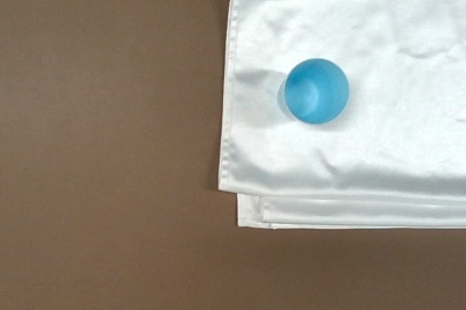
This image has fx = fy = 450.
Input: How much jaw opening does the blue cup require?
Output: 7.5 centimetres
